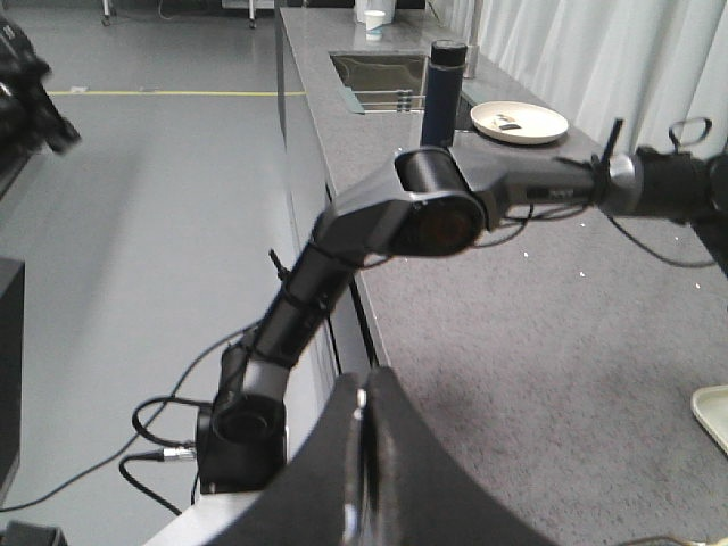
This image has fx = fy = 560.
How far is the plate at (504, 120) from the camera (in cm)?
121.8
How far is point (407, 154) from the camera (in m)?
0.47
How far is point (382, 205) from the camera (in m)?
0.45
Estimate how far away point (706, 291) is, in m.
0.82
